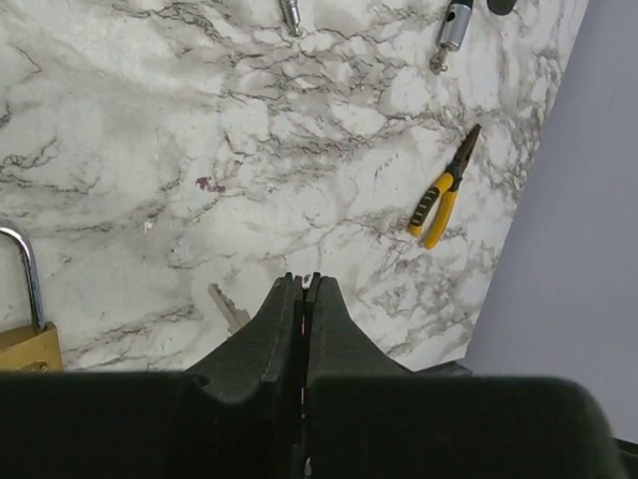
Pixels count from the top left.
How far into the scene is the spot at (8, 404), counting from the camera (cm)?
3.3cm

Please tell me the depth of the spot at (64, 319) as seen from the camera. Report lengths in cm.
29.5cm

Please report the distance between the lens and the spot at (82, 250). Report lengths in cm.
28.8cm

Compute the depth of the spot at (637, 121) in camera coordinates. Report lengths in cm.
68.7cm

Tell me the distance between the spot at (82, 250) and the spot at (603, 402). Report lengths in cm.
72.4cm

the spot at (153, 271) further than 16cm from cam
yes

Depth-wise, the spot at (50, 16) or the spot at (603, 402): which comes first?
the spot at (50, 16)

